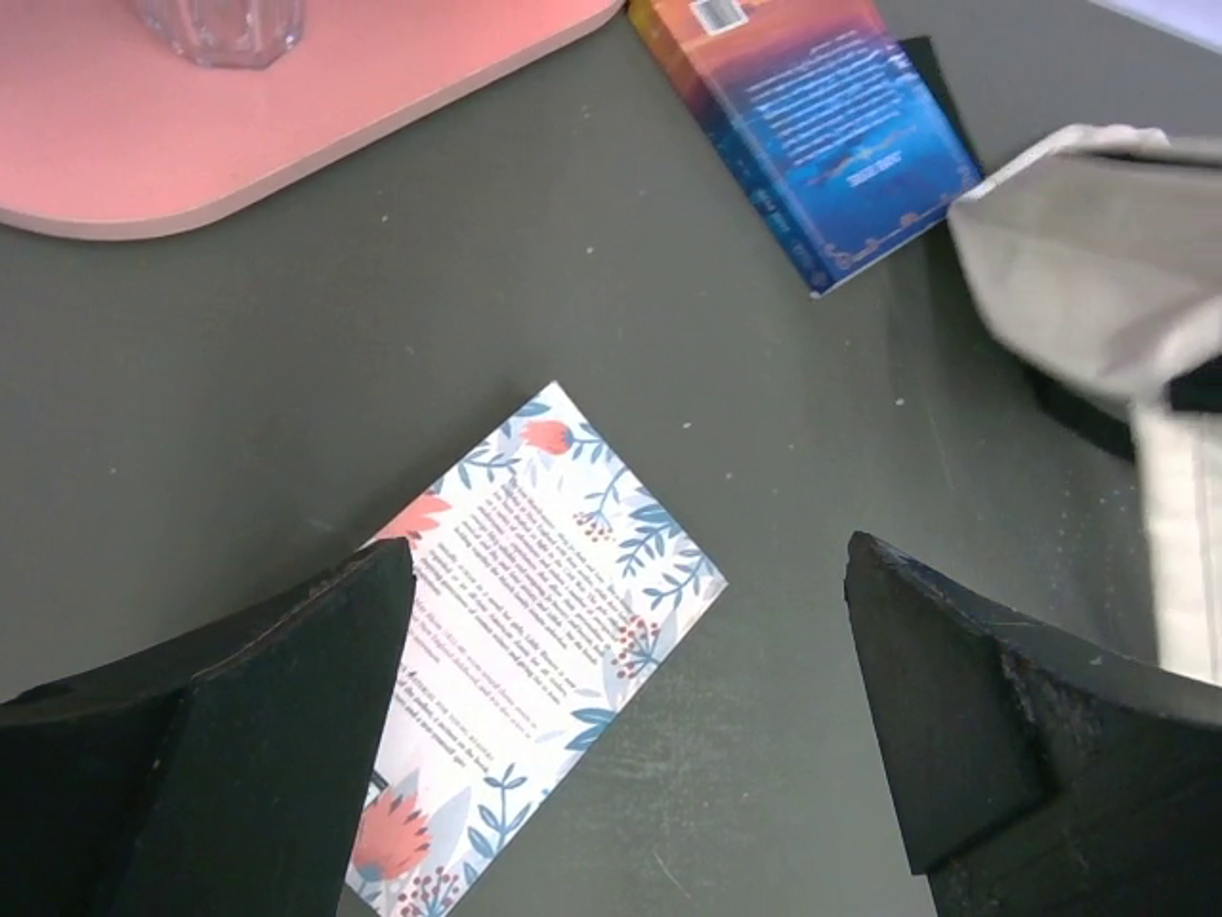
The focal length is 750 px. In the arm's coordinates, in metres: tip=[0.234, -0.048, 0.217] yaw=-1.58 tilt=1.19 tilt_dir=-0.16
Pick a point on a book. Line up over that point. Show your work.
Book: at (808, 100)
Spot straight below the gripper: (479, 623)
Error right in the picture: about 0.175 m
Error up in the picture: about 0.311 m
Picture right, in the arm's axes = (cos(yaw), sin(yaw)) = (cos(-1.58), sin(-1.58)) = (-0.009, -1.000)
Picture up, in the arm's axes = (-sin(yaw), cos(yaw)) = (1.000, -0.009)
Move = error right * picture right + error up * picture up = 0.175 * (-0.009, -1.000) + 0.311 * (1.000, -0.009) = (0.309, -0.178) m
New position = tip + move = (0.234, -0.048) + (0.309, -0.178) = (0.543, -0.226) m
Length of the move = sqrt(0.309^2 + (-0.178)^2) = 0.357 m
Lined up before the move (within 0.02 m)? 0.357 >= 0.02, so no
